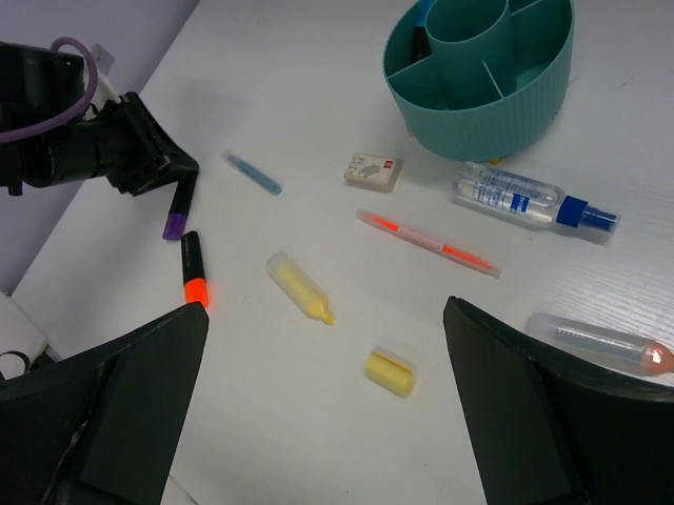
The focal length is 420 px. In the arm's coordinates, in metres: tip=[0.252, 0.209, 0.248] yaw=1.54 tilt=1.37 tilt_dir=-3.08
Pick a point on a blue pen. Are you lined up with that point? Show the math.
Blue pen: pixel (265, 181)
Going straight down, the gripper lands at: (453, 395)
Gap right in the image ≈ -0.185 m
Gap up in the image ≈ 0.255 m
Image right, in the arm's axes = (cos(yaw), sin(yaw)) = (cos(1.54), sin(1.54)) = (0.031, 1.000)
Image up, in the arm's axes = (-sin(yaw), cos(yaw)) = (-1.000, 0.031)
Move = gap right × image right + gap up × image up = -0.185 × (0.031, 1.000) + 0.255 × (-1.000, 0.031) = (-0.261, -0.177) m
Goal = tip + move = (0.252, 0.209) + (-0.261, -0.177) = (-0.009, 0.032) m
Length of the move = √((-0.261)² + (-0.177)²) = 0.315 m
Lined up (within 0.02 m)? 0.315 ≥ 0.02, so no
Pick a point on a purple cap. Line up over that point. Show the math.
Purple cap: pixel (176, 221)
Going straight down, the gripper lands at: (453, 395)
Gap right in the image ≈ -0.316 m
Gap up in the image ≈ 0.232 m
Image right, in the arm's axes = (cos(yaw), sin(yaw)) = (cos(1.54), sin(1.54)) = (0.031, 1.000)
Image up, in the arm's axes = (-sin(yaw), cos(yaw)) = (-1.000, 0.031)
Move = gap right × image right + gap up × image up = -0.316 × (0.031, 1.000) + 0.232 × (-1.000, 0.031) = (-0.242, -0.309) m
Goal = tip + move = (0.252, 0.209) + (-0.242, -0.309) = (0.010, -0.100) m
Length of the move = √((-0.242)² + (-0.309)²) = 0.392 m
Lined up already (within 0.02 m)? 0.392 ≥ 0.02, so no
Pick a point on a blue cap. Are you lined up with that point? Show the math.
Blue cap: pixel (574, 215)
Going straight down, the gripper lands at: (453, 395)
Gap right in the image ≈ 0.113 m
Gap up in the image ≈ 0.120 m
Image right, in the arm's axes = (cos(yaw), sin(yaw)) = (cos(1.54), sin(1.54)) = (0.031, 1.000)
Image up, in the arm's axes = (-sin(yaw), cos(yaw)) = (-1.000, 0.031)
Move = gap right × image right + gap up × image up = 0.113 × (0.031, 1.000) + 0.120 × (-1.000, 0.031) = (-0.116, 0.117) m
Goal = tip + move = (0.252, 0.209) + (-0.116, 0.117) = (0.136, 0.326) m
Length of the move = √((-0.116)² + 0.117²) = 0.165 m
Lined up (within 0.02 m)? 0.165 ≥ 0.02, so no
